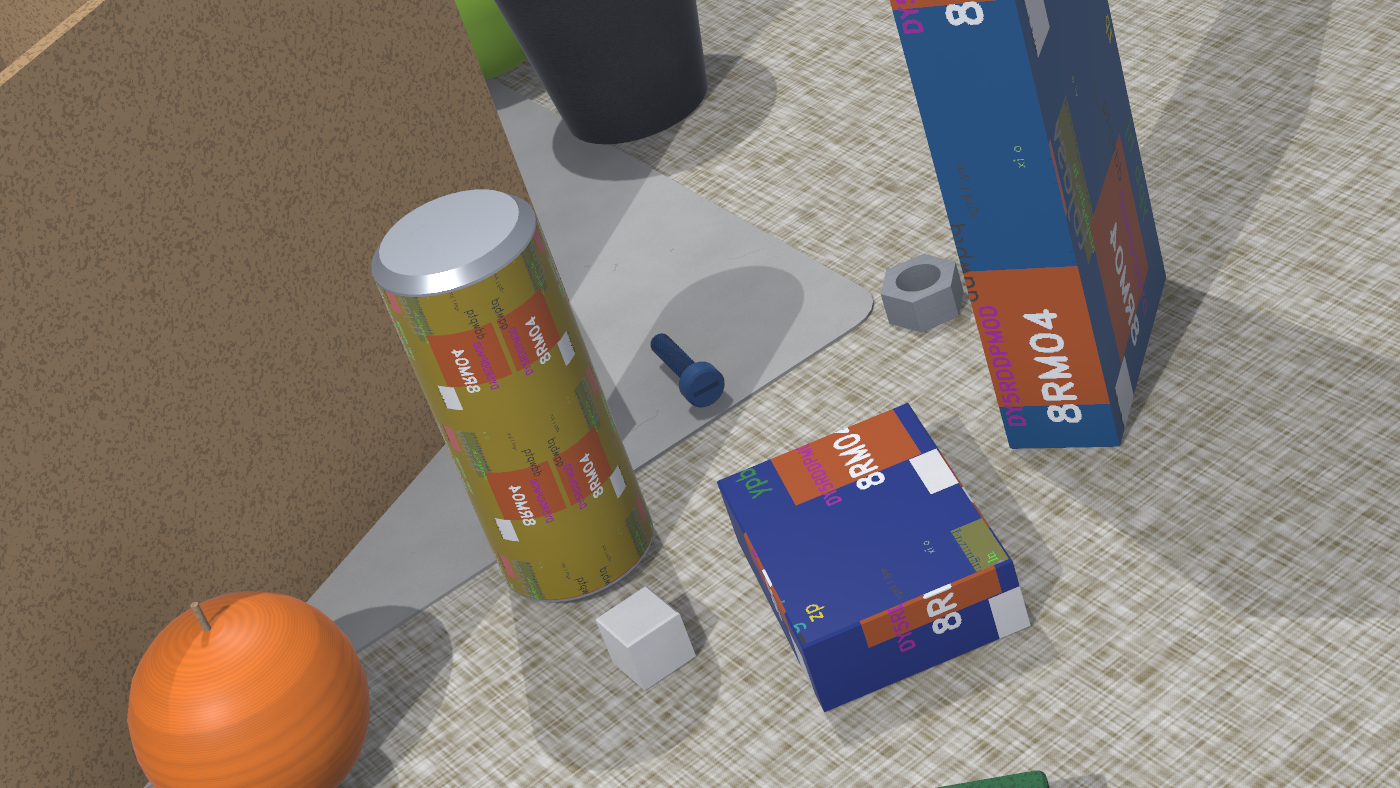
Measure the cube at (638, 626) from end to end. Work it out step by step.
Actual size ≈ 2.7 cm
Edge pixels: (622, 601), (669, 673)
Size in pixels = sqrt((669 - 622)^2 + (673 - 601)^2) = 86 px
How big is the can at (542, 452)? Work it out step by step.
Actual size ≈ 13.9 cm
Edge pixels: (435, 200), (602, 591)
Size in pixels = sqrt((602 - 435)^2 + (591 - 200)^2) = 425 px
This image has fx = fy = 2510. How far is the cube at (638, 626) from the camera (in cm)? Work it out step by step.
Depth = focal length * actual size / size in pixels = 2510 * 2.7 / 86 = 78.8 cm
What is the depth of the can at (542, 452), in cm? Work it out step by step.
Depth = focal length * actual size / size in pixels = 2510 * 13.9 / 425 = 82.1 cm
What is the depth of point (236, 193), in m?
0.815
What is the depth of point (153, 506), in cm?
80.0
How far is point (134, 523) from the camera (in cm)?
79.4
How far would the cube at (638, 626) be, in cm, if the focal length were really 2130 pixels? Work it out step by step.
Depth = focal length * actual size / size in pixels = 2130 * 2.7 / 86 = 66.9 cm
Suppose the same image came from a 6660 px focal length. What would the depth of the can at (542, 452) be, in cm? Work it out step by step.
Depth = focal length * actual size / size in pixels = 6660 * 13.9 / 425 = 217.8 cm
